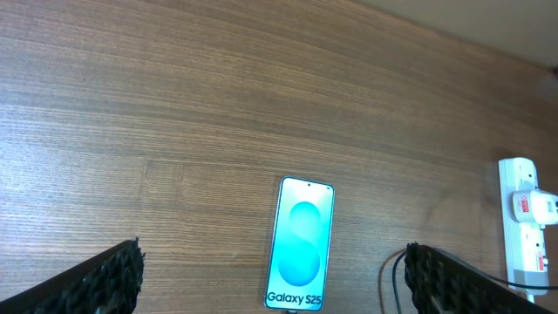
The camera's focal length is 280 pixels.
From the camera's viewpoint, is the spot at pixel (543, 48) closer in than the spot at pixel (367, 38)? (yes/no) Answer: no
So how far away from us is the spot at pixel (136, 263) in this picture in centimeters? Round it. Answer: 9 cm
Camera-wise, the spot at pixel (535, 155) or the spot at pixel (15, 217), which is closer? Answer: the spot at pixel (15, 217)
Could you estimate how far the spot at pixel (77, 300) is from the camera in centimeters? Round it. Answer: 7 cm
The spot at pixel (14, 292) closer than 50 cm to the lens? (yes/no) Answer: yes
